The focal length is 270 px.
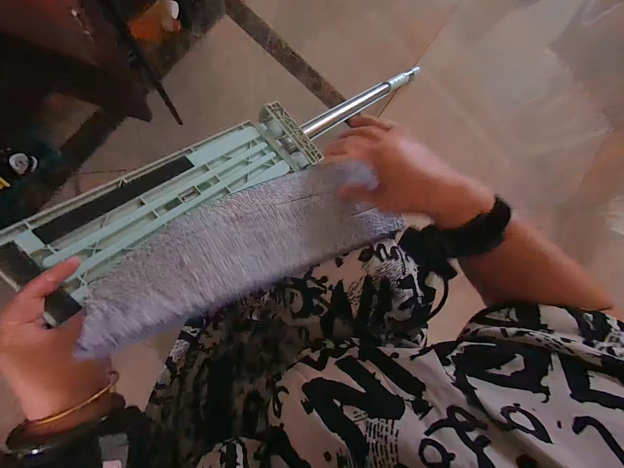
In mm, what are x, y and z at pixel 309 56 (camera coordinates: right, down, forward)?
(-6, -492, 752)

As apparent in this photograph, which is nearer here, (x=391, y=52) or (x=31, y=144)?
(x=31, y=144)

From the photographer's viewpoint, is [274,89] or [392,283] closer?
[392,283]

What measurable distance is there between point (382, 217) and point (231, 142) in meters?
0.240

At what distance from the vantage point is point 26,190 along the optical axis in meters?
0.526

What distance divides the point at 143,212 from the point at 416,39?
1003 mm

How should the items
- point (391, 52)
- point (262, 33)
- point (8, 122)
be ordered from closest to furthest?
point (8, 122), point (262, 33), point (391, 52)

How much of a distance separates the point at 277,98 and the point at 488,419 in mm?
770

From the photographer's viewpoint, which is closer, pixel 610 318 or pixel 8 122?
pixel 610 318

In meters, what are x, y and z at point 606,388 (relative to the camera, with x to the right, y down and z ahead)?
(0.191, 0.100, 0.175)

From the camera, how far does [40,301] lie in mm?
228

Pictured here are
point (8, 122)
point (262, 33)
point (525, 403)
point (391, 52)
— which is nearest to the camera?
point (525, 403)

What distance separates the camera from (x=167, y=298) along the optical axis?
0.695 ft

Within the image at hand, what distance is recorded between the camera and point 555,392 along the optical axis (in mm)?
180

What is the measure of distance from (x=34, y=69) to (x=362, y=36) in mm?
822

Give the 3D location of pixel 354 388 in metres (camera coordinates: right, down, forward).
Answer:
(0.036, 0.133, 0.234)

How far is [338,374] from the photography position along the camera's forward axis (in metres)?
0.250

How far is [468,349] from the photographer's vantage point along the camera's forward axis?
223 mm

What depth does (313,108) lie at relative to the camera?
2.561 feet

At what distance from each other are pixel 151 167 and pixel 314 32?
707 mm

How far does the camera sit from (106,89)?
21.51 inches

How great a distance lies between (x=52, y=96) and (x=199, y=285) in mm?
583

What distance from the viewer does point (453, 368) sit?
0.213m
